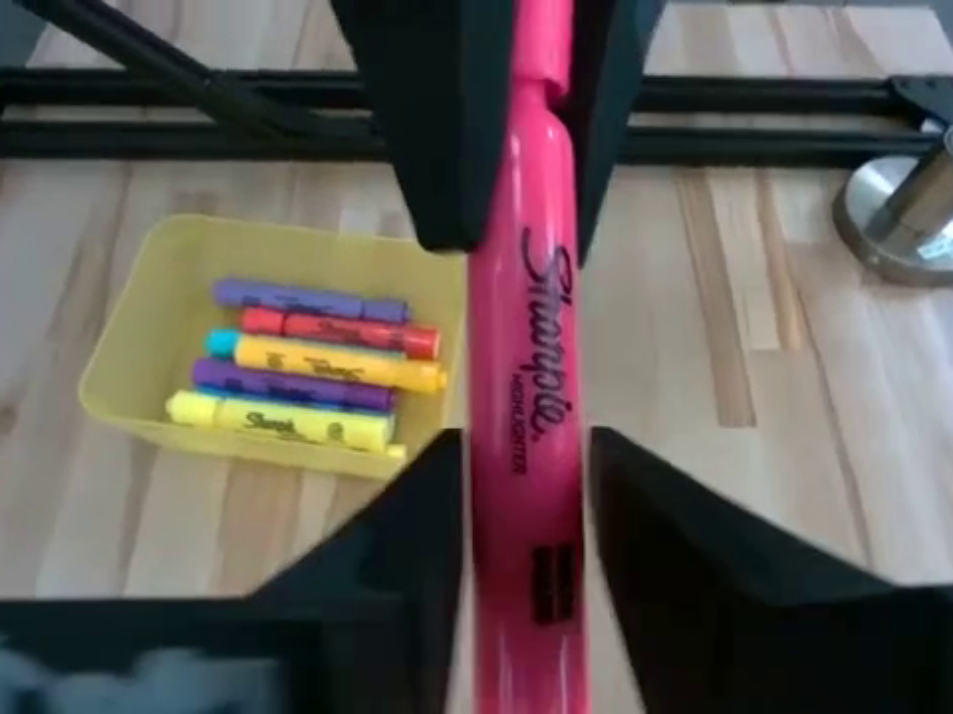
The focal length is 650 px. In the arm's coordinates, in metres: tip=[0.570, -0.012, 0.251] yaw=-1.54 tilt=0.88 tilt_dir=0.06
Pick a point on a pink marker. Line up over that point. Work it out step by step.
Pink marker: pixel (523, 268)
Spot straight below the gripper: (539, 463)
Error right in the image ~ -0.002 m
Error up in the image ~ 0.018 m
Image right, in the arm's axes = (cos(yaw), sin(yaw)) = (cos(-1.54), sin(-1.54)) = (0.031, -1.000)
Image up, in the arm's axes = (-sin(yaw), cos(yaw)) = (1.000, 0.031)
Move = error right * image right + error up * image up = -0.002 * (0.031, -1.000) + 0.018 * (1.000, 0.031) = (0.018, 0.003) m
Target = tip + move = (0.570, -0.012) + (0.018, 0.003) = (0.588, -0.009) m
Distance to move = sqrt(0.018**2 + 0.003**2) = 0.018 m
Already lined up (within 0.02 m)? 0.018 < 0.02, so yes
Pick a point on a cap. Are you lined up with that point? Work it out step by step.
Cap: pixel (191, 407)
Spot straight below the gripper: (539, 463)
Error right in the image ~ -0.172 m
Error up in the image ~ 0.110 m
Image right, in the arm's axes = (cos(yaw), sin(yaw)) = (cos(-1.54), sin(-1.54)) = (0.031, -1.000)
Image up, in the arm's axes = (-sin(yaw), cos(yaw)) = (1.000, 0.031)
Move = error right * image right + error up * image up = -0.172 * (0.031, -1.000) + 0.110 * (1.000, 0.031) = (0.105, 0.175) m
Target = tip + move = (0.570, -0.012) + (0.105, 0.175) = (0.675, 0.163) m
Distance to move = sqrt(0.105**2 + 0.175**2) = 0.204 m
Lined up (within 0.02 m)? 0.204 >= 0.02, so no
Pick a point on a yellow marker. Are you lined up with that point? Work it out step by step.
Yellow marker: pixel (292, 423)
Spot straight below the gripper: (539, 463)
Error right in the image ~ -0.116 m
Error up in the image ~ 0.102 m
Image right, in the arm's axes = (cos(yaw), sin(yaw)) = (cos(-1.54), sin(-1.54)) = (0.031, -1.000)
Image up, in the arm's axes = (-sin(yaw), cos(yaw)) = (1.000, 0.031)
Move = error right * image right + error up * image up = -0.116 * (0.031, -1.000) + 0.102 * (1.000, 0.031) = (0.098, 0.119) m
Target = tip + move = (0.570, -0.012) + (0.098, 0.119) = (0.668, 0.107) m
Distance to move = sqrt(0.098**2 + 0.119**2) = 0.154 m
Lined up (within 0.02 m)? 0.154 >= 0.02, so no
